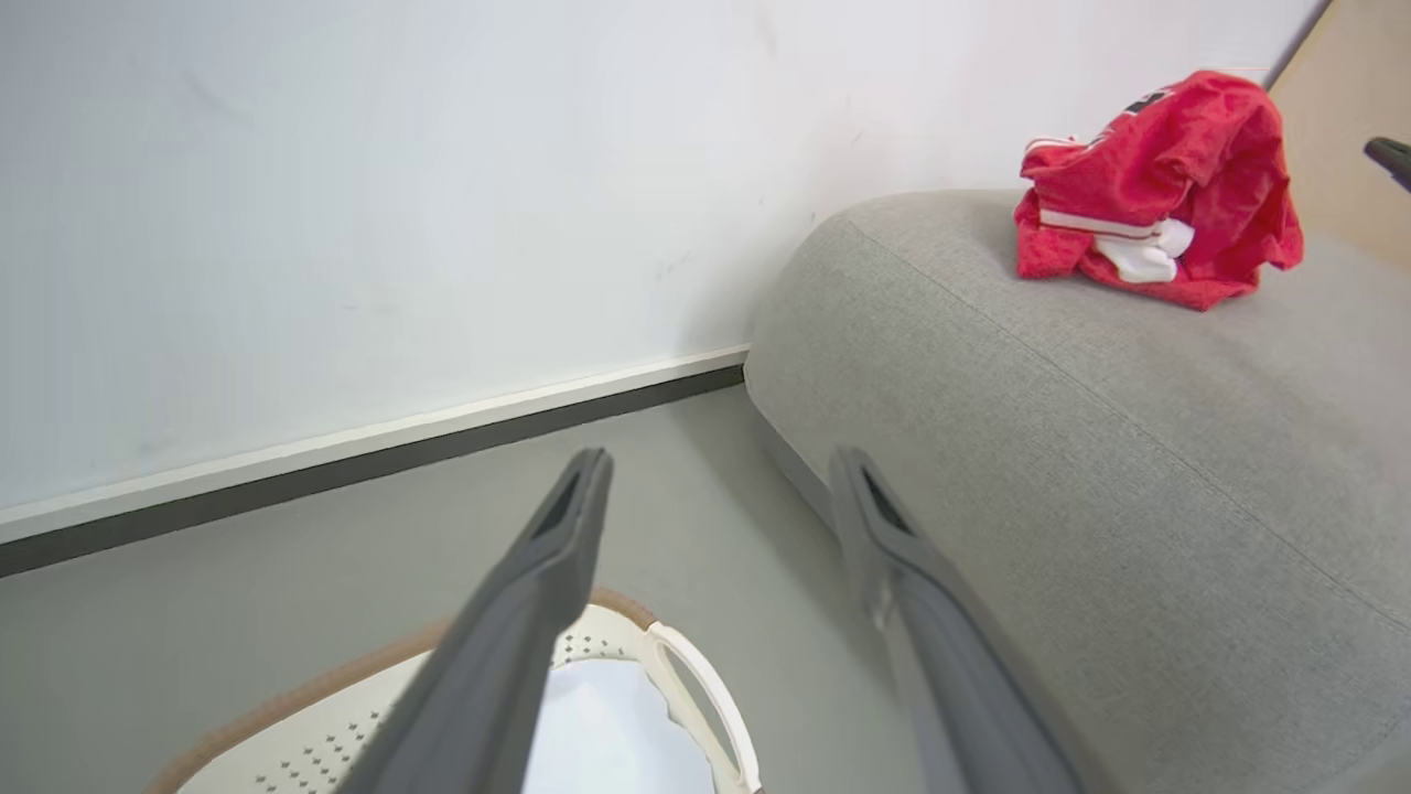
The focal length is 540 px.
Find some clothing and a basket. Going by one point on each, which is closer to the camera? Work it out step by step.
Clothing: at (1183, 161), depth: about 33.5 cm
Basket: at (287, 751), depth: about 28.6 cm
Depths: 28.6 < 33.5
Closer: basket
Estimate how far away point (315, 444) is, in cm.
49.7
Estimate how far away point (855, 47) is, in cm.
53.4
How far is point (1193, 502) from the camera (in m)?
0.31
